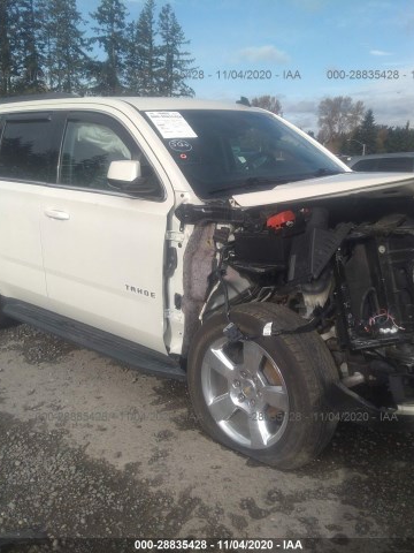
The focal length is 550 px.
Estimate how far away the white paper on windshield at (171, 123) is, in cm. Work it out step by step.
Edges: (145, 113), (197, 137)
Real size ≈ 37.9 cm
Apparent size = sqrt((197 - 145)^2 + (137 - 113)^2) = 57 px
Depth = focal length * real size / apparent size = 550 * 37.9 / 57 = 365.7 cm
